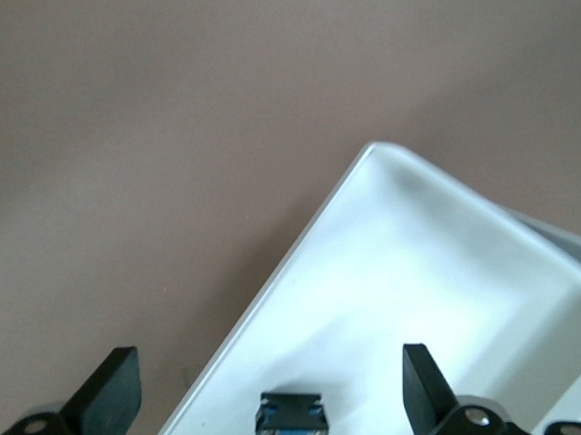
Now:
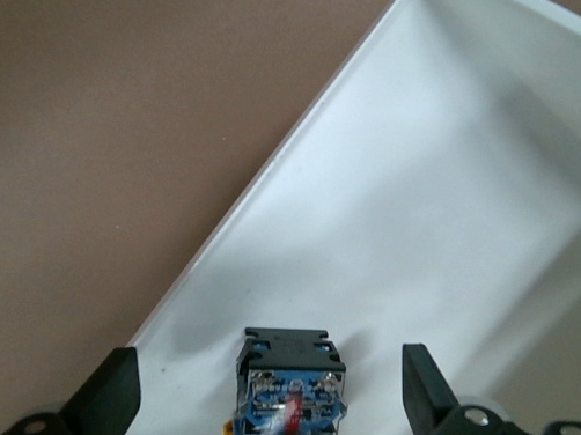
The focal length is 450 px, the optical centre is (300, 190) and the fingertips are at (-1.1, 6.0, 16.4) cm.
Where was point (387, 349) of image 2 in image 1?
[365, 407]
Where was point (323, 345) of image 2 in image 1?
[316, 407]
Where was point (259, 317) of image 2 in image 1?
[271, 385]
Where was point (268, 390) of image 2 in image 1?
out of view
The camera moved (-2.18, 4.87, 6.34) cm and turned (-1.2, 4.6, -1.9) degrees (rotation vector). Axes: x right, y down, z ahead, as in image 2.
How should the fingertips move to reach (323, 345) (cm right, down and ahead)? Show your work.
Match in image 1: (316, 407)
Lens distortion: small
Without the rotation = (316, 407) rotated by (1.2, -4.6, 1.9) degrees = (273, 396)
Shift in y = 396 − 345 = 51 px
Pixels from centre = 396 − 190 = 206 px
Depth = (focal length × move down − pixels from centre × move ahead) / shift = (450 × 4.87 − 206 × 6.34) / 51 = (2191.5 − 1306.04) / 51 = 885.46 / 51 = 17.4 cm
Right of the camera = (x − centre x) × depth / focal length = (323 − 300) × 17.4 / 450 = 0.9 cm
Down from the camera = (y − centre y) × depth / focal length = (345 − 190) × 17.4 / 450 = 6.0 cm
Offset = (right, down, depth) − fingertips = (0.9, 6.0, 17.4) − (-1.1, 6.0, 16.4) = (2.0, 0.0, 1.0) cm
Is that point where the fingertips would close? maybe
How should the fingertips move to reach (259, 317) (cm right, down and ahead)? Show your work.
Match in image 1: (271, 385)
Lens distortion: small
Without the rotation = (271, 385) rotated by (1.2, -4.6, 1.9) degrees = (229, 374)
Shift in y = 374 − 317 = 57 px
Pixels from centre = 374 − 190 = 184 px
Depth = (focal length × move down − pixels from centre × move ahead) / shift = (450 × 4.87 − 184 × 6.34) / 57 = (2191.5 − 1166.56) / 57 = 1024.94 / 57 = 18.0 cm
Right of the camera = (x − centre x) × depth / focal length = (259 − 300) × 18.0 / 450 = -1.6 cm
Down from the camera = (y − centre y) × depth / focal length = (317 − 190) × 18.0 / 450 = 5.1 cm
Offset = (right, down, depth) − fingertips = (-1.6, 5.1, 18.0) − (-1.1, 6.0, 16.4) = (-0.5, -0.9, 1.6) cm
Is that point where the fingertips would close? no
